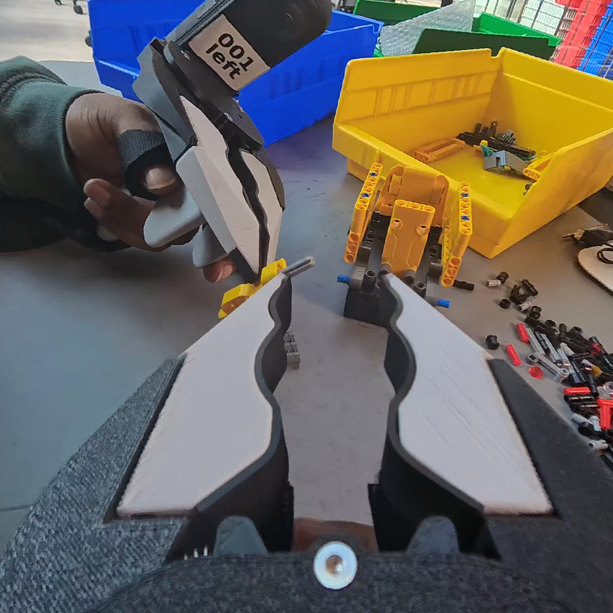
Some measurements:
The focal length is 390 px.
The axle at (297, 266) has a depth from the camera of 0.163 metres.
The z-distance from the camera to point (283, 281) is 0.129 metres.
Point (602, 419) sits 0.208 metres from the camera.
The distance of point (283, 281) from the axle at (297, 266) is about 0.035 metres.
The depth of point (498, 386) is 0.082 metres.
Looking at point (72, 52) and point (272, 97), the camera sits closer to point (272, 97).
In camera coordinates, point (175, 443) has a depth of 0.074 metres.
The distance from the camera to point (116, 101) is 0.233 metres.
